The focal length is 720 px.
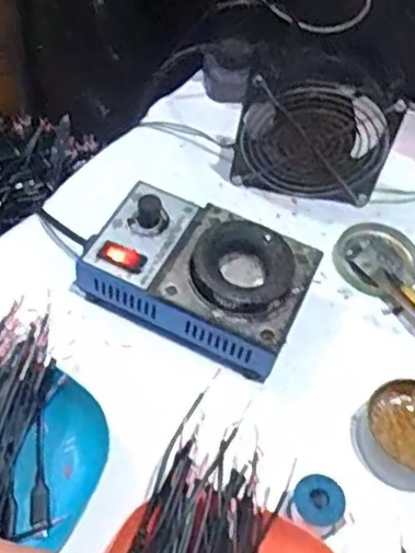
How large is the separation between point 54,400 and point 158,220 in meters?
0.144

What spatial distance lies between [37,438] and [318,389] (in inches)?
7.42

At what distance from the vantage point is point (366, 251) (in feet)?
1.874

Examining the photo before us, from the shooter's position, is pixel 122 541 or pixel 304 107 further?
pixel 304 107

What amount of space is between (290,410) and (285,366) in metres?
0.031

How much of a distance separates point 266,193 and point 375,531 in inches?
10.54

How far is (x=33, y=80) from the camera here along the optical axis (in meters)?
1.291

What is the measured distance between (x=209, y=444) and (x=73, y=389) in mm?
92

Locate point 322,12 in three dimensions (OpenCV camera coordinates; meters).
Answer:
(0.105, -0.239, 0.631)

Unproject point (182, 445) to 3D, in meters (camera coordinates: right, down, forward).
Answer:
(-0.014, 0.095, 0.419)

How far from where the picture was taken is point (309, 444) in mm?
477

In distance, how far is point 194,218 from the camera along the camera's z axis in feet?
1.695

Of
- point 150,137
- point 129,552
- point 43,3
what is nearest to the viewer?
point 129,552

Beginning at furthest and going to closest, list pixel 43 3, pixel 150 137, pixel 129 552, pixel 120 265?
pixel 43 3 > pixel 150 137 > pixel 120 265 > pixel 129 552

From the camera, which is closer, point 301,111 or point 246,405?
point 246,405

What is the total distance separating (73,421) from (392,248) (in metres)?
0.288

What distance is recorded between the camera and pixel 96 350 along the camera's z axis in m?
0.504

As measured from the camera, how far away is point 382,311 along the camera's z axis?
542 millimetres

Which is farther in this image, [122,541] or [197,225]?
[197,225]

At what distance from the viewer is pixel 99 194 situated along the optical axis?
23.82 inches

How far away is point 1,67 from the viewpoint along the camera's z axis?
1.249 metres

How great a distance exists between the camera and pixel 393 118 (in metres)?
0.524

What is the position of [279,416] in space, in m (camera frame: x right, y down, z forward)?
(0.048, 0.092, 0.486)
